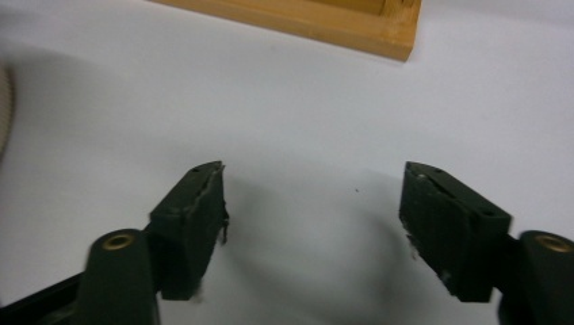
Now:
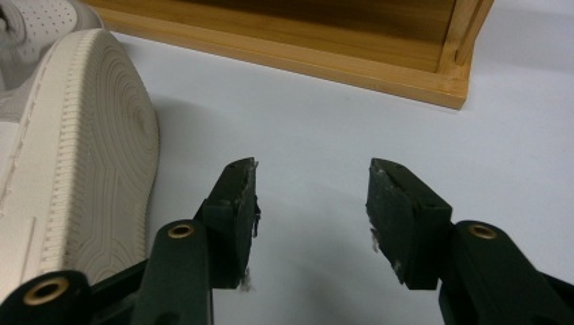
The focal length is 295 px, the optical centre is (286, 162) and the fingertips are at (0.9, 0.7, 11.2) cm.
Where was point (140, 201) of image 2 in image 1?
out of view
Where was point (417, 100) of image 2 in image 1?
[355, 50]
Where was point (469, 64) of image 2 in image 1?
[418, 5]
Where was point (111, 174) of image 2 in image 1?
out of view
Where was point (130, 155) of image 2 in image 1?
out of view
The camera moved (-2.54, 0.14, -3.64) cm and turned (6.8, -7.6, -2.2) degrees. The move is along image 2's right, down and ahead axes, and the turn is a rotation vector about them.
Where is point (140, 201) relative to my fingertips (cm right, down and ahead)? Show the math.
In image 1: out of view, so can't triangulate
Depth by eye: about 14.7 cm
Right of the camera = (x - centre x) * depth / focal length = (140 - 286) * 14.7 / 295 = -7.3 cm
Down from the camera = (y - centre y) * depth / focal length = (201 - 162) * 14.7 / 295 = 1.9 cm
Offset = (right, down, depth) - fingertips = (-7.3, 1.9, 14.7) - (0.9, 0.7, 11.2) = (-8.2, 1.2, 3.5) cm
Between the fingers? no
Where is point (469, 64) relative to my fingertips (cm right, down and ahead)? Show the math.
In image 1: (418, 5)
Lens distortion: small
Without the rotation = (418, 5) rotated by (-6.8, 7.6, 2.2) degrees = (465, 44)
Disparity in y = 44 - 64 = -20 px
Pixels from centre = 44 - 162 = -118 px
Depth = (focal length * move down - pixels from centre * move ahead) / disparity = (295 * 0.14 - (-118) * (-3.64)) / (-20) = (41.3 - 429.52) / (-20) = -388.22 / (-20) = 19.4 cm
Right of the camera = (x - centre x) * depth / focal length = (469 - 286) * 19.4 / 295 = 12.0 cm
Down from the camera = (y - centre y) * depth / focal length = (64 - 162) * 19.4 / 295 = -6.4 cm
Offset = (right, down, depth) - fingertips = (12.0, -6.4, 19.4) - (0.9, 0.7, 11.2) = (11.1, -7.1, 8.2) cm
Between the fingers? no
